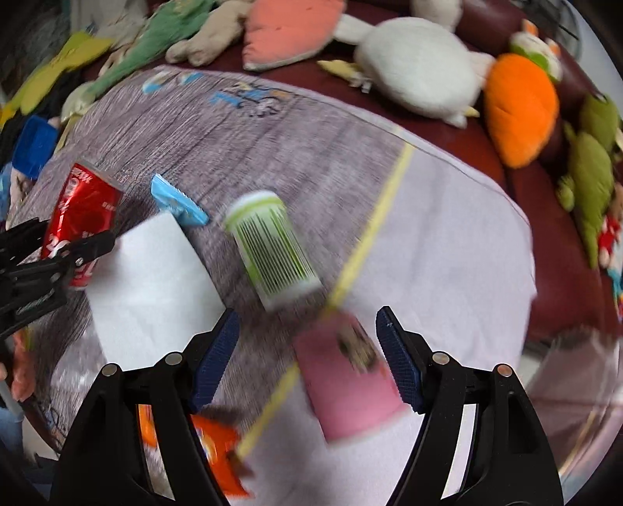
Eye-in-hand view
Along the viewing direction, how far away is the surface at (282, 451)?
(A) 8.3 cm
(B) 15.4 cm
(B)
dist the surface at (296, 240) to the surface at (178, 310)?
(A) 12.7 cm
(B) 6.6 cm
(A)
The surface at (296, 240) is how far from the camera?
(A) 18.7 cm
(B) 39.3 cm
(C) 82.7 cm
(A)
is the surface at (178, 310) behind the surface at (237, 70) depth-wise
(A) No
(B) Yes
(A)
